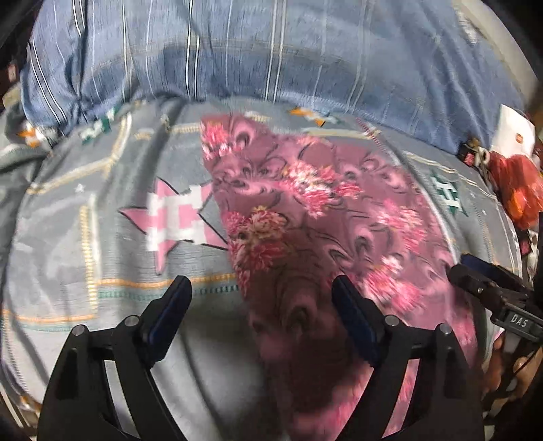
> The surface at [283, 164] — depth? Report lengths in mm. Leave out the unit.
158
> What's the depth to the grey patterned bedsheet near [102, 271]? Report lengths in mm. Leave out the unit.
123
